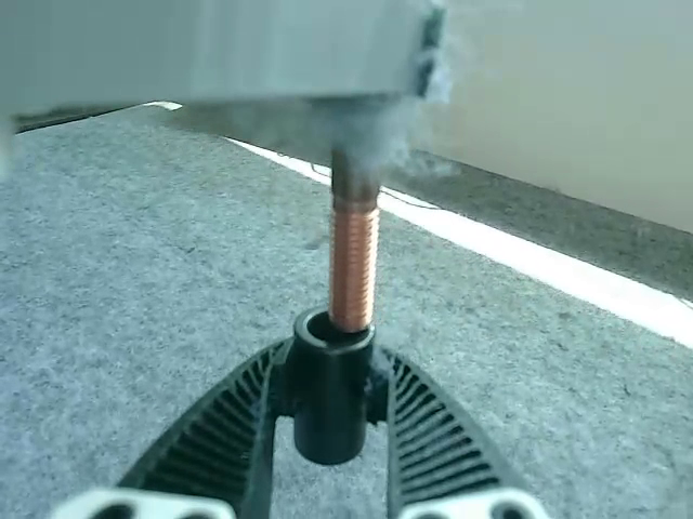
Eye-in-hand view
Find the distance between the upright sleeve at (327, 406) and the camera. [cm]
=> 11.2cm
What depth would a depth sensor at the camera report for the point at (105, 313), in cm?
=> 31.9cm
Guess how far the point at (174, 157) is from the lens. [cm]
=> 52.9cm
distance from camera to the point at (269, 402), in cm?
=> 10.2cm
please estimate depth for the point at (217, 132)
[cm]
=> 59.4cm
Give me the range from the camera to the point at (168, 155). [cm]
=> 53.4cm
